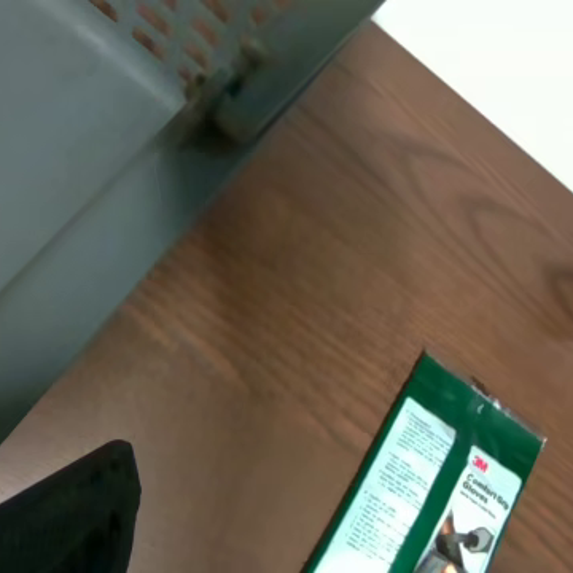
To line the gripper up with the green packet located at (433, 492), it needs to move 0.056 meters right.
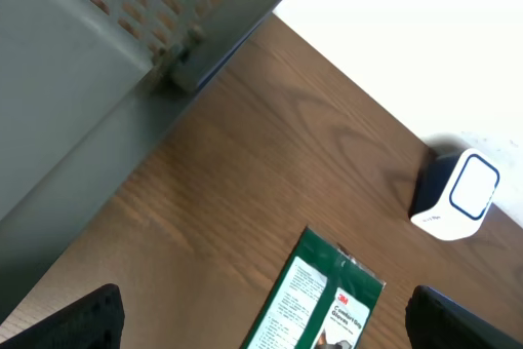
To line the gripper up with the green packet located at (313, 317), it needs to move 0.056 meters right.
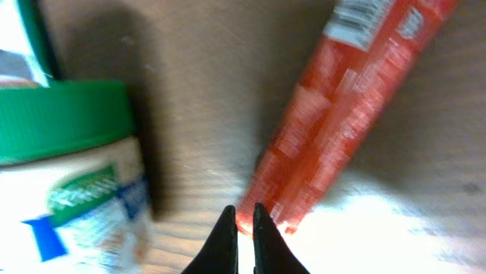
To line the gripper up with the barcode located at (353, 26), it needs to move 0.035 meters right.
